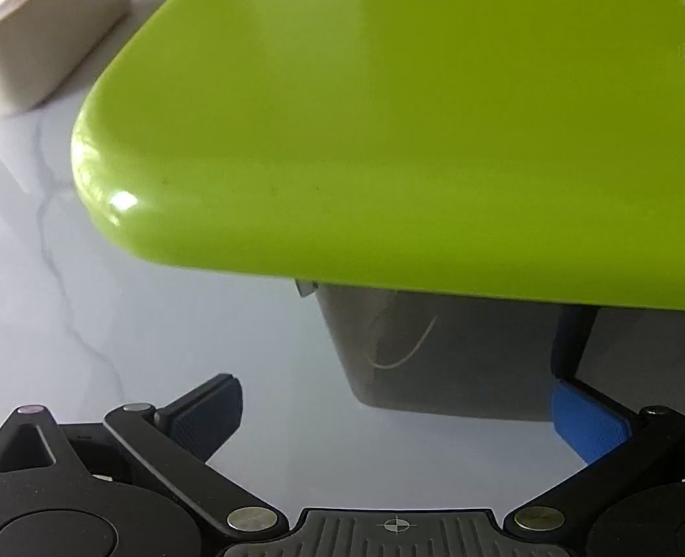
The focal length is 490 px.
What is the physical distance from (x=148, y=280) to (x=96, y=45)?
35.7cm

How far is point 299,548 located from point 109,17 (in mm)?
562

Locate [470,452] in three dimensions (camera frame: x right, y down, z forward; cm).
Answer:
(5.3, 7.5, 19.4)

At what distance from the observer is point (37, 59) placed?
1.170 feet

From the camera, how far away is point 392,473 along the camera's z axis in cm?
19.3

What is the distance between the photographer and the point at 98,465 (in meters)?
0.085

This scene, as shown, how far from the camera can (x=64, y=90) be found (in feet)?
1.324

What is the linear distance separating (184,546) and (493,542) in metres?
0.042

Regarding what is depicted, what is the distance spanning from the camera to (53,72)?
382 mm

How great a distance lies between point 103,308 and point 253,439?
12.0 cm

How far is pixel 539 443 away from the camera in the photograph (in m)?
0.191

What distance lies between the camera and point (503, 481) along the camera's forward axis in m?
0.185

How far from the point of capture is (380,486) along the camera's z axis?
0.190 meters

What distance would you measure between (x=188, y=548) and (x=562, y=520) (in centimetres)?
5.3

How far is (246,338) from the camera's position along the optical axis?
0.775 feet

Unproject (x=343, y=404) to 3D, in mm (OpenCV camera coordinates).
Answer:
(0, 56, 214)

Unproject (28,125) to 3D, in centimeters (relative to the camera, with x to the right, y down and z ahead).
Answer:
(-30.7, -14.0, 38.0)

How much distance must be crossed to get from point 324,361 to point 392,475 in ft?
0.204
